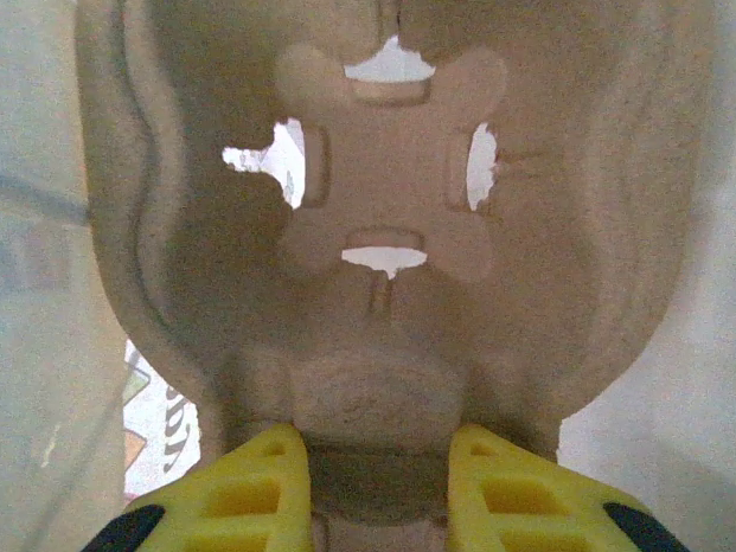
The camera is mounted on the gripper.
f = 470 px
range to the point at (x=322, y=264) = 4in.
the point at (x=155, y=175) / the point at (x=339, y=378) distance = 2in.
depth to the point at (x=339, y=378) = 3in.
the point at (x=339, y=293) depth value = 4in.
